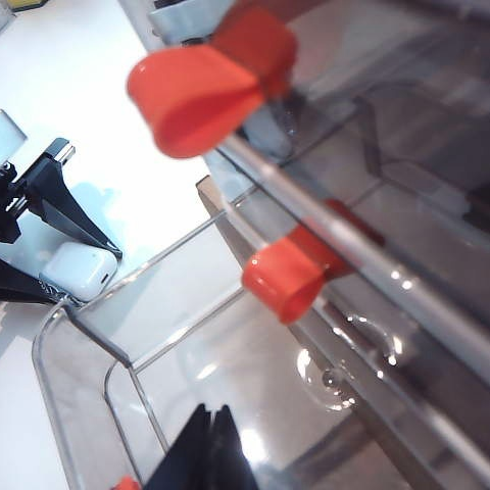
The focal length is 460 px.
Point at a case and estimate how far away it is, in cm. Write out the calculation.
Pixel: (79, 272)
Endpoints: (65, 292), (93, 246)
Apparent span = sqrt((93 - 65)**2 + (292 - 246)**2) = 54 px
Physical span ~ 4.1 cm
Distance = focal length * physical span / apparent span = 460 * 4.1 / 54 = 34.9 cm
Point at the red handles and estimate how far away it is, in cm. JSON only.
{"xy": [282, 272], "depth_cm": 9.7}
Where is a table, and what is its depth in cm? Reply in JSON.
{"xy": [79, 133], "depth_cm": 50.8}
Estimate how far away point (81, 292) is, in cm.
33.8
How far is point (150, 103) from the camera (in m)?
0.063
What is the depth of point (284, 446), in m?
0.249
